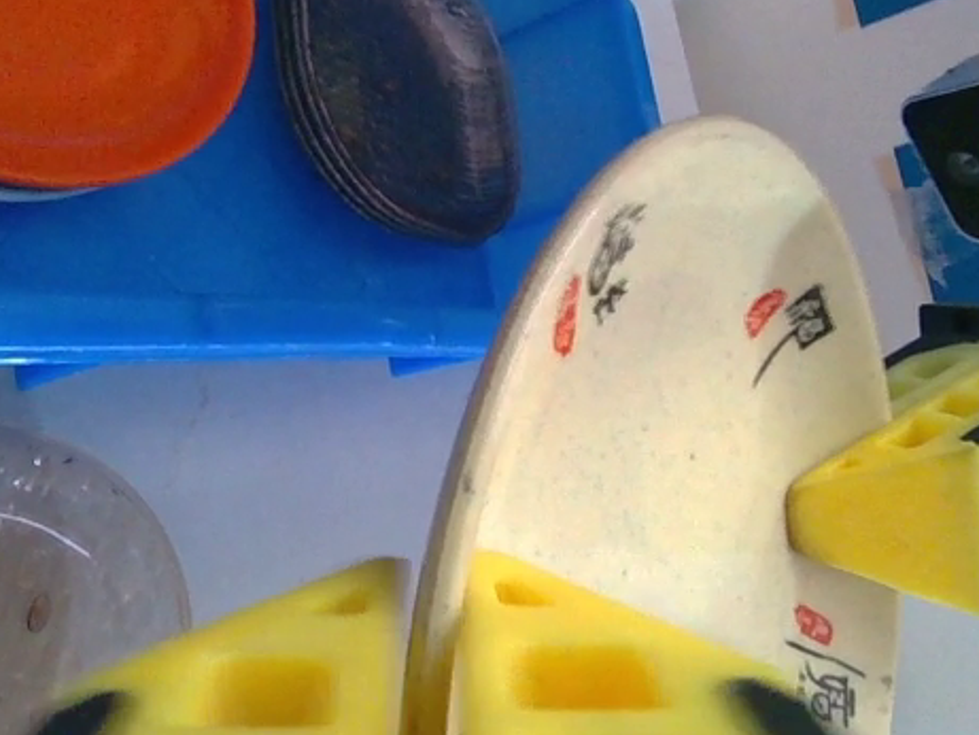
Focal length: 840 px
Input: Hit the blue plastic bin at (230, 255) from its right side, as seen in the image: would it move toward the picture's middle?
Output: no
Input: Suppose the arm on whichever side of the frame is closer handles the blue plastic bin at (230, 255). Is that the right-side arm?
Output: no
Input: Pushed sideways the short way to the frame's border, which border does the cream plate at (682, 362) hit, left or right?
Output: right
